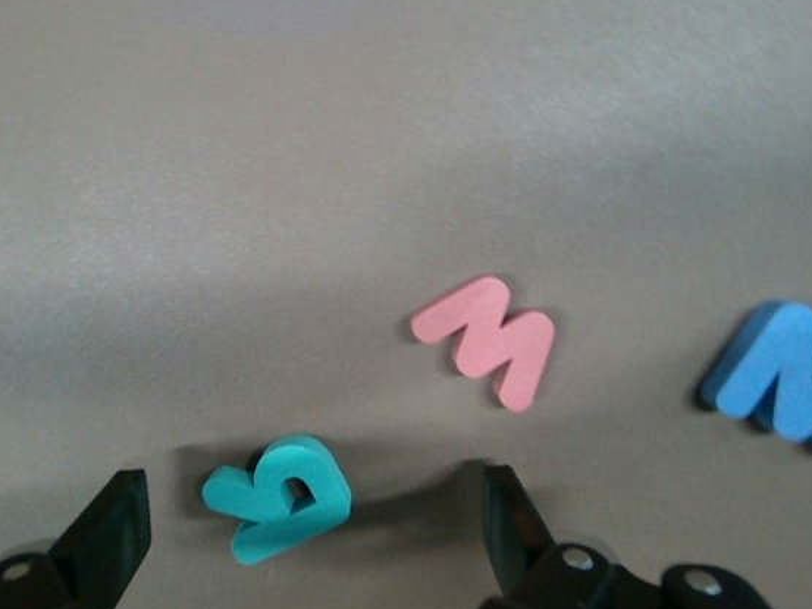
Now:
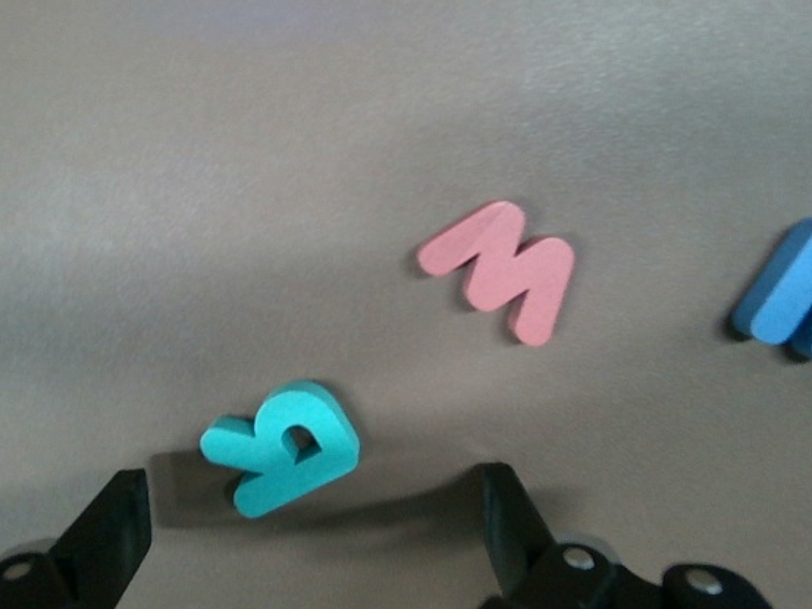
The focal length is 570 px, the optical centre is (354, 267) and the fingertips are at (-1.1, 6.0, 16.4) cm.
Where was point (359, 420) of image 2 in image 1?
[352, 474]
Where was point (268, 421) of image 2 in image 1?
[267, 473]
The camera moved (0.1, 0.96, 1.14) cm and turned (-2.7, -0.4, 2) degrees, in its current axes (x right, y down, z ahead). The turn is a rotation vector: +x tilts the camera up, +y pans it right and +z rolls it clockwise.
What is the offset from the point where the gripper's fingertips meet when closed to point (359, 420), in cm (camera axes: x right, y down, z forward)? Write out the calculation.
Match in image 1: (352, 474)
Lens distortion: small
Without the rotation = (352, 474) rotated by (2.7, 0.4, -2) degrees = (363, 444)
Disparity in y = 444 - 420 = 24 px
Pixels from centre = 444 - 267 = 177 px
Depth = (focal length * move down - pixels from centre * move ahead) / disparity = (570 * 0.96 - 177 * 1.14) / 24 = (547.2 - 201.78) / 24 = 345.42 / 24 = 14.4 cm
Right of the camera = (x - centre x) * depth / focal length = (359 - 354) * 14.4 / 570 = 0.1 cm
Down from the camera = (y - centre y) * depth / focal length = (420 - 267) * 14.4 / 570 = 3.9 cm
From the fingertips = (right, down, depth) - fingertips = (0.1, 3.9, 14.4) - (-1.1, 6.0, 16.4) = (1.2, -2.1, -2.0) cm
Would the fingertips close on that exact spot? no
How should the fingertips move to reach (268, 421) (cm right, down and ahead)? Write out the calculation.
Match in image 1: (267, 473)
Lens distortion: small
Without the rotation = (267, 473) rotated by (2.7, 0.4, -2) degrees = (279, 446)
Disparity in y = 446 - 421 = 25 px
Pixels from centre = 446 - 267 = 179 px
Depth = (focal length * move down - pixels from centre * move ahead) / disparity = (570 * 0.96 - 179 * 1.14) / 25 = (547.2 - 204.06) / 25 = 343.14 / 25 = 13.7 cm
Right of the camera = (x - centre x) * depth / focal length = (268 - 354) * 13.7 / 570 = -2.1 cm
Down from the camera = (y - centre y) * depth / focal length = (421 - 267) * 13.7 / 570 = 3.7 cm
From the fingertips = (right, down, depth) - fingertips = (-2.1, 3.7, 13.7) - (-1.1, 6.0, 16.4) = (-1.0, -2.3, -2.7) cm
Would the fingertips close on that exact spot? no
